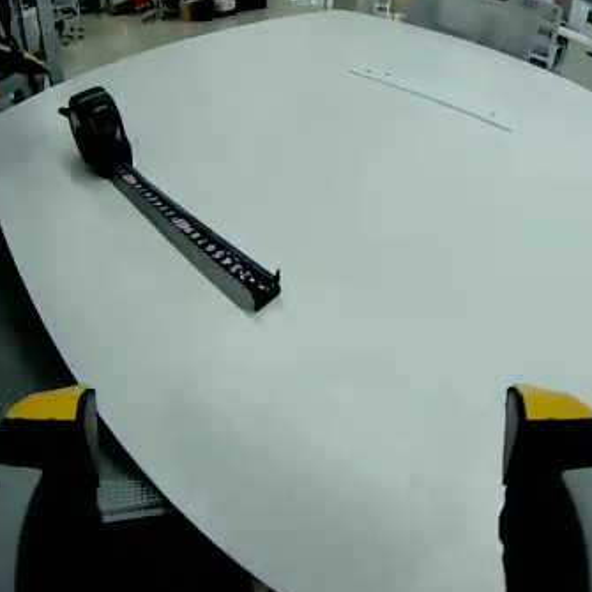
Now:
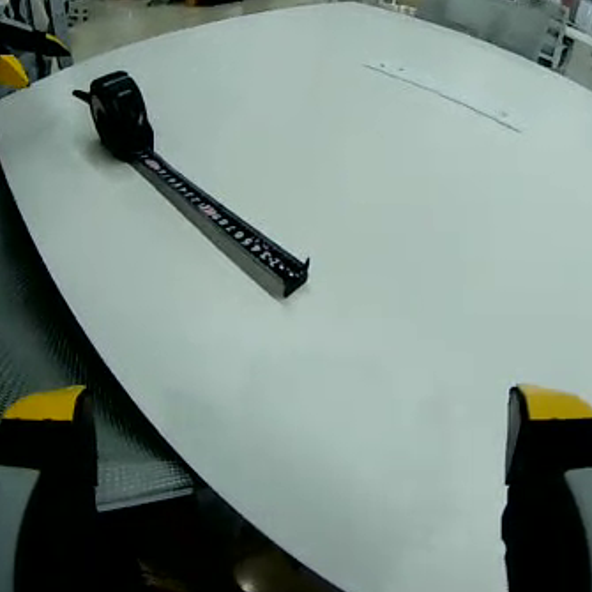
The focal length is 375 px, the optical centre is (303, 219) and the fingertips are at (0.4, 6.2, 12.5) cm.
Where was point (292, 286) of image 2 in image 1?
[262, 299]
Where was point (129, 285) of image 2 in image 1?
[103, 303]
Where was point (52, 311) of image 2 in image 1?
[32, 333]
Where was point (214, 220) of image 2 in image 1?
[187, 233]
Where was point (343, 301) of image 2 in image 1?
[320, 312]
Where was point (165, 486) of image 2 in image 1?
[137, 504]
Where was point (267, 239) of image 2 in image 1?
[238, 251]
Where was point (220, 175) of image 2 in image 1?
[197, 187]
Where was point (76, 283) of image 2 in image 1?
[55, 303]
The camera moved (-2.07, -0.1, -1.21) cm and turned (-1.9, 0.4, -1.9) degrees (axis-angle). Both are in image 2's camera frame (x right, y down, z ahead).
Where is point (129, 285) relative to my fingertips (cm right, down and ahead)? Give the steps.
In image 1: (103, 303)
Lens distortion: too large to triangulate
Depth ≈ 25.6 cm
Right of the camera ≈ -13.0 cm
Down from the camera ≈ 5.0 cm
From the fingertips = (right, down, depth) - fingertips = (-13.0, 5.0, 25.6) - (0.4, 6.2, 12.5) = (-13.4, -1.2, 13.1) cm
Would closing now pinch that exact spot? no
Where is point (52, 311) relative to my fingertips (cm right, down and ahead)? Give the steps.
In image 1: (32, 333)
Lens distortion: too large to triangulate
Depth ≈ 23.9 cm
Right of the camera ≈ -19.7 cm
Down from the camera ≈ 7.3 cm
From the fingertips = (right, down, depth) - fingertips = (-19.7, 7.3, 23.9) - (0.4, 6.2, 12.5) = (-20.1, 1.1, 11.4) cm
Would closing now pinch that exact spot? no
